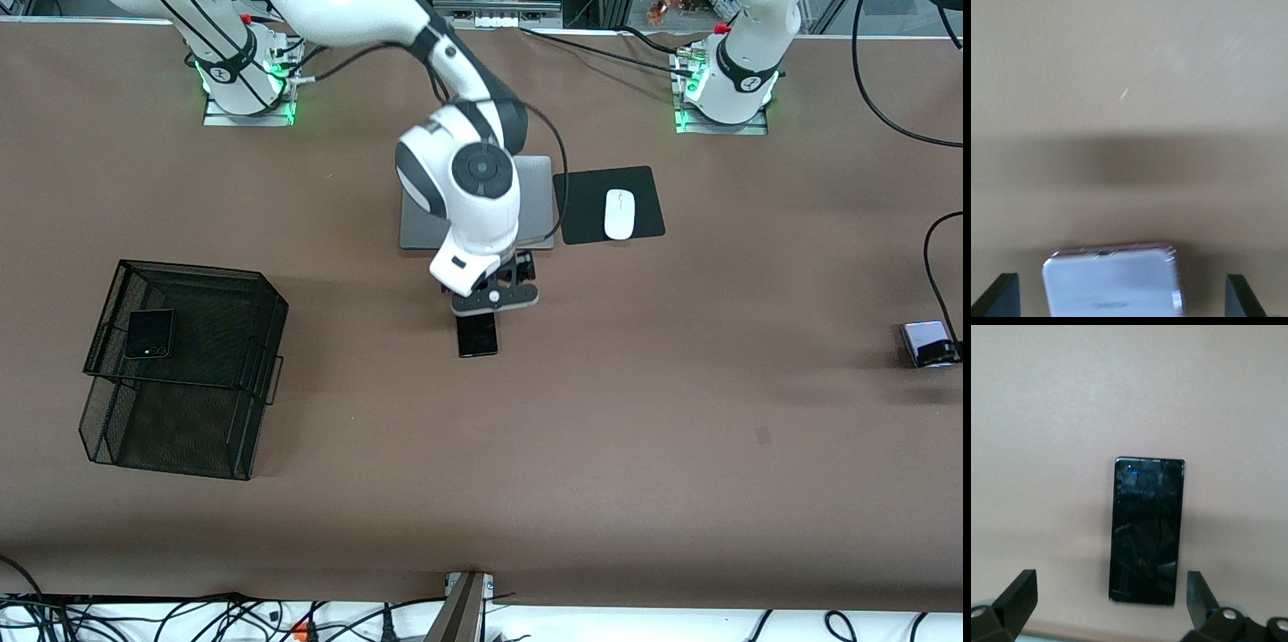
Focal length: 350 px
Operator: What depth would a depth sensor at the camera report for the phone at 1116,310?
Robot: 17.5 cm
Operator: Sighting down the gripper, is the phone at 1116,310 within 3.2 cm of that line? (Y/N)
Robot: Y
